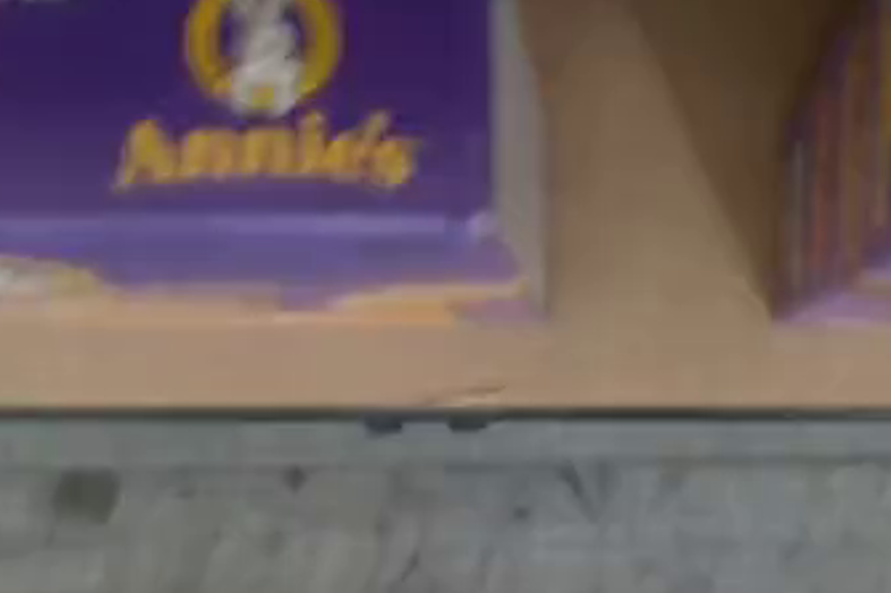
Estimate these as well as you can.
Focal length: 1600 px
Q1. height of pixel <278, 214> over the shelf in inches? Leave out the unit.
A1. 7.9

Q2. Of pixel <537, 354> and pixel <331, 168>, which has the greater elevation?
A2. pixel <331, 168>

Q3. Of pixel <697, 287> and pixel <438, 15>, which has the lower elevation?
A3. pixel <697, 287>

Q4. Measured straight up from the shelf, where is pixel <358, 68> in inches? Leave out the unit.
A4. 7.9

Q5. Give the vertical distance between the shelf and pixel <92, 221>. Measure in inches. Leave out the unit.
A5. 7.9

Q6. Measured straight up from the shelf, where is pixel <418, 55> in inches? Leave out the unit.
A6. 7.9

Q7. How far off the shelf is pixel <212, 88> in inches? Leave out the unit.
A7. 7.9

